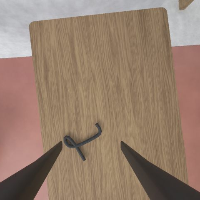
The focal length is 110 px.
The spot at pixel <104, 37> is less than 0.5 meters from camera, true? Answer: yes
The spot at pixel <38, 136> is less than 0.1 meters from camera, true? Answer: no
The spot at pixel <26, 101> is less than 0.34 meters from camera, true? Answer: yes
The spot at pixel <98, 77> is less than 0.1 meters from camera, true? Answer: no
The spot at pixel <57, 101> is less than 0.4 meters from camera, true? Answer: yes
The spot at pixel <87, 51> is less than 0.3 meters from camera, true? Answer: yes
